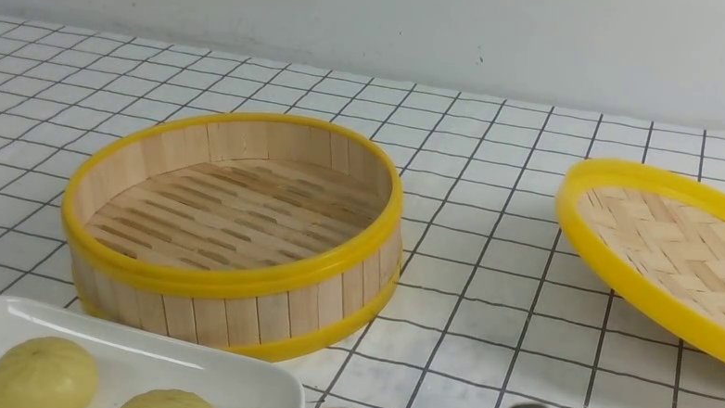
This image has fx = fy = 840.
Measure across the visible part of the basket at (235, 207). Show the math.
Physical size ≈ 20.4 cm
Edge pixels: (67, 236), (400, 236)
Size in the image = 400 - 67 = 333 px
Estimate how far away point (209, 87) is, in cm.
86.4
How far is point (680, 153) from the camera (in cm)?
75.6
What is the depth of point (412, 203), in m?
0.676
